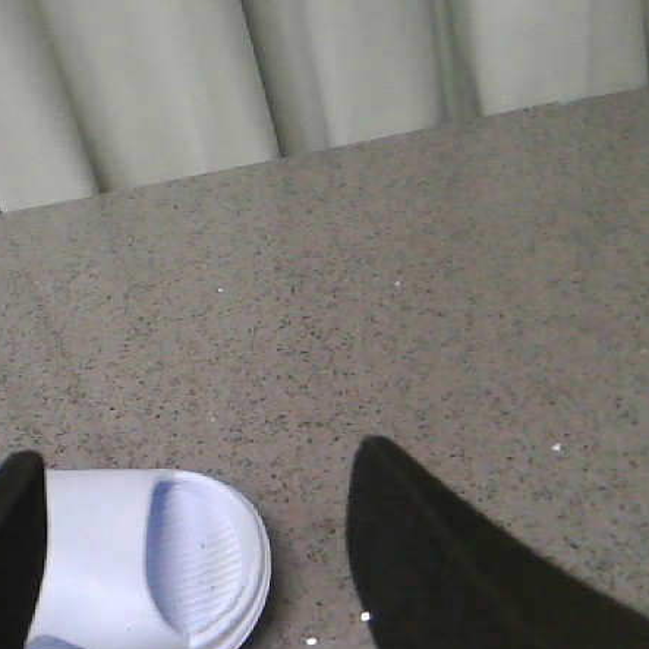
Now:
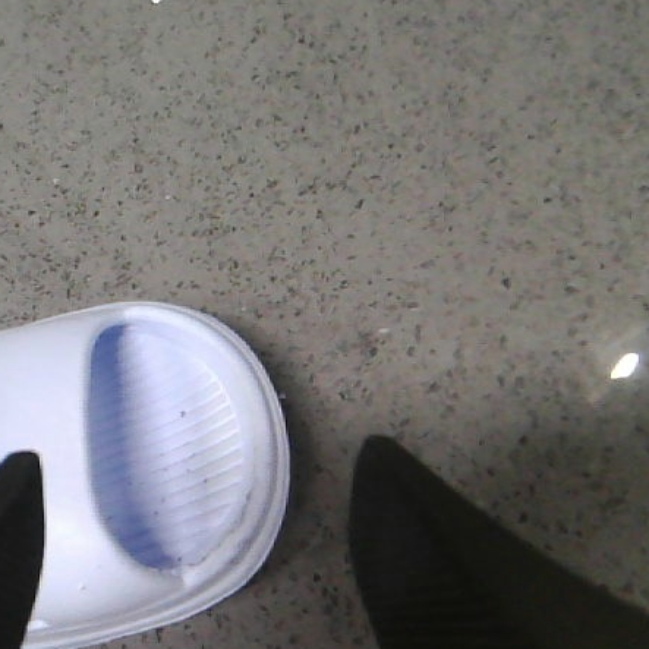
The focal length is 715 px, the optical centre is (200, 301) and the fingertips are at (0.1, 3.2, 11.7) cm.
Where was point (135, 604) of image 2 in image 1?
out of view
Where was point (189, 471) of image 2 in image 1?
[202, 581]
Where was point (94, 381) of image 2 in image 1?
[152, 510]
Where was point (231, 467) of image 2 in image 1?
[231, 578]
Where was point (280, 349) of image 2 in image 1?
[272, 521]
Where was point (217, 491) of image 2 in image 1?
[219, 593]
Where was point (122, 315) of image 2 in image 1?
[173, 475]
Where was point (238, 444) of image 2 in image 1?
[238, 564]
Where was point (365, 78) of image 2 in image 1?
[350, 363]
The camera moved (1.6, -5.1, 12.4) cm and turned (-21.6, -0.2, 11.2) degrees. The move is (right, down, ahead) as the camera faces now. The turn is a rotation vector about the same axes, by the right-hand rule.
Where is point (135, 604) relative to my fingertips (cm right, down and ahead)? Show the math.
Same point in image 1: out of view, so can't triangulate
Estimated depth: about 18.0 cm
Right of the camera = (x - centre x) * depth / focal length = (135 - 200) * 18.0 / 715 = -1.6 cm
Down from the camera = (y - centre y) * depth / focal length = (604 - 301) * 18.0 / 715 = 7.6 cm
From the fingertips = (right, down, depth) - fingertips = (-1.6, 7.6, 18.0) - (0.1, 3.2, 11.7) = (-1.7, 4.4, 6.3) cm
Between the fingers? no
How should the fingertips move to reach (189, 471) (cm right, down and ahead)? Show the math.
Same point in image 1: (202, 581)
Lens distortion: small
Corrected for the turn = (202, 581) rotated by (21.6, 0.2, -11.2) degrees = (230, 294)
Shift in y = 294 - 471 = -177 px
Pixels from centre = 294 - 301 = -7 px
Depth = (focal length * move down - pixels from centre * move ahead) / shift = (715 * (-5.1) - (-7) * 12.4) / (-177) = (-3646.5 - (-86.8)) / (-177) = -3559.7 / (-177) = 20.1 cm
Right of the camera = (x - centre x) * depth / focal length = (189 - 200) * 20.1 / 715 = -0.3 cm
Down from the camera = (y - centre y) * depth / focal length = (471 - 301) * 20.1 / 715 = 4.8 cm
From the fingertips = (right, down, depth) - fingertips = (-0.3, 4.8, 20.1) - (0.1, 3.2, 11.7) = (-0.4, 1.6, 8.4) cm
Between the fingers? no
